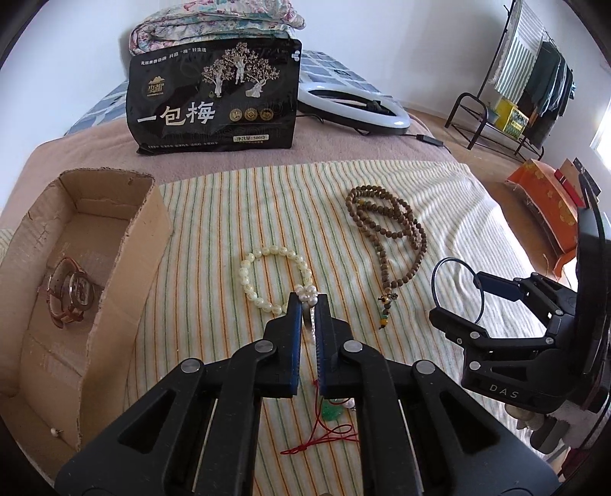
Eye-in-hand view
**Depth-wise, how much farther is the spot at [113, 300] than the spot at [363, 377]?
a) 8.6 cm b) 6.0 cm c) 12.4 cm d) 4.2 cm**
d

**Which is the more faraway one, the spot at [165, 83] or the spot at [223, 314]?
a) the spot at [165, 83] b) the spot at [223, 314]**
a

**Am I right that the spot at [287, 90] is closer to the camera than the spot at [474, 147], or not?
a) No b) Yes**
b

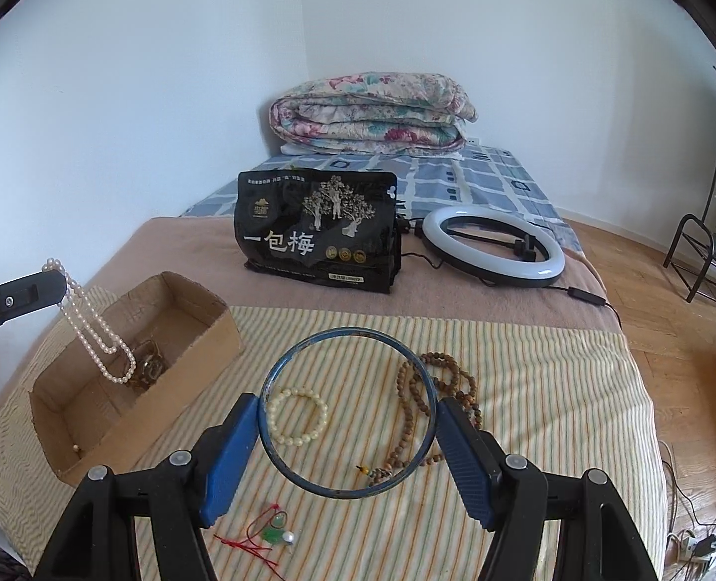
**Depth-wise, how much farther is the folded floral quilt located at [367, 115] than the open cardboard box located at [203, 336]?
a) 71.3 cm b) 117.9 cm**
a

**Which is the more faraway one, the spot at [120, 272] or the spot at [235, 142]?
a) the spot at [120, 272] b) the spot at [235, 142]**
b

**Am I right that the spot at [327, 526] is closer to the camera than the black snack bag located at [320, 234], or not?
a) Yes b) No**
a

